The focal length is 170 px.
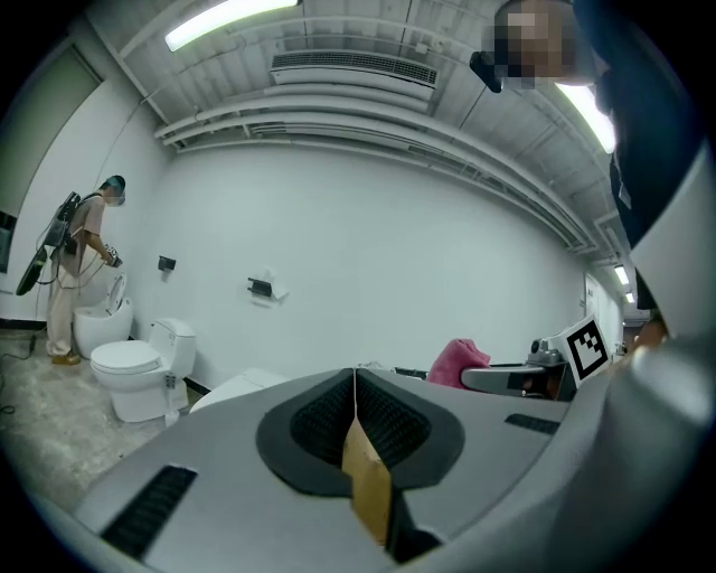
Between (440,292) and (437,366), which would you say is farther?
(440,292)

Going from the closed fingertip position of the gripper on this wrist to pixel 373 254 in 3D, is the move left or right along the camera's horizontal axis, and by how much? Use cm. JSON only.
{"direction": "right", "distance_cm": 12.0}

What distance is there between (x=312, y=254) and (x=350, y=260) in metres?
0.28

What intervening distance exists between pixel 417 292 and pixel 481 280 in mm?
643

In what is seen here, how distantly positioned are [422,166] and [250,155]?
5.646ft

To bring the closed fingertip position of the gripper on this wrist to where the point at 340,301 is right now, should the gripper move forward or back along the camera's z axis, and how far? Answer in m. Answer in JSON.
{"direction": "forward", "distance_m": 1.067}

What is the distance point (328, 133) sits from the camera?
127.9 cm

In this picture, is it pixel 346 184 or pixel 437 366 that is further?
pixel 346 184

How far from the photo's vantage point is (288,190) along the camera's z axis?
4.163 feet

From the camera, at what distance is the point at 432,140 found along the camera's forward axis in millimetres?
1076

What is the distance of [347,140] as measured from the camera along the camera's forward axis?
1.32 meters

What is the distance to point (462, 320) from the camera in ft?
3.99

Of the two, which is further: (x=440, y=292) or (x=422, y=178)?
(x=422, y=178)

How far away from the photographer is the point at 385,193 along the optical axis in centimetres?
132.1

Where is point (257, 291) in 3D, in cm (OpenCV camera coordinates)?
(-70.7, 3.9, 112.3)

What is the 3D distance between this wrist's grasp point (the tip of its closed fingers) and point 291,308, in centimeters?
114.2

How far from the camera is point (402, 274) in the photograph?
4.040 feet

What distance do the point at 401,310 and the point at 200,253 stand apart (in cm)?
173.4

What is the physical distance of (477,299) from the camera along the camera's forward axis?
4.101 feet

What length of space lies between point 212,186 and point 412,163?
2.00 m

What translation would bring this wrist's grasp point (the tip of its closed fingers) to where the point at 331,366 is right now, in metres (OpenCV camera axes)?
(-0.177, 0.512, 1.005)

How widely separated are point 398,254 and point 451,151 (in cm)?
103.6

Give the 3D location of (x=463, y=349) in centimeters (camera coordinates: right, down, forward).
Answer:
(14.1, 8.3, 19.2)

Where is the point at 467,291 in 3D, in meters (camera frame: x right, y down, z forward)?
(0.920, 0.045, 1.252)

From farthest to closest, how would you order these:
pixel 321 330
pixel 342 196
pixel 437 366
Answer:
pixel 342 196, pixel 321 330, pixel 437 366

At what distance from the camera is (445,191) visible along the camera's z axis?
1.38m

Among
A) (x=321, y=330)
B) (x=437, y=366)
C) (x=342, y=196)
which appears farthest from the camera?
(x=342, y=196)
